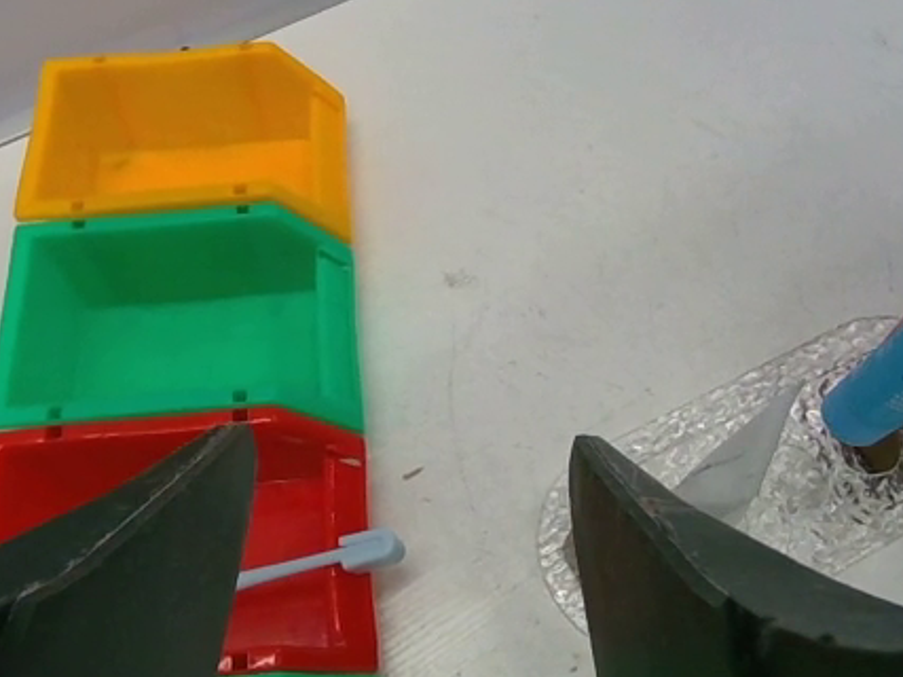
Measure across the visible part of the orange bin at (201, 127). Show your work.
Real span: about 17.8 cm
Edges: (35, 125), (343, 143)
Span in pixels = sqrt((343 - 35)^2 + (143 - 125)^2) = 309 px
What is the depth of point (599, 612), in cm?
12.0
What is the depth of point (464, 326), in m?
0.508
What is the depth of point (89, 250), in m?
0.458
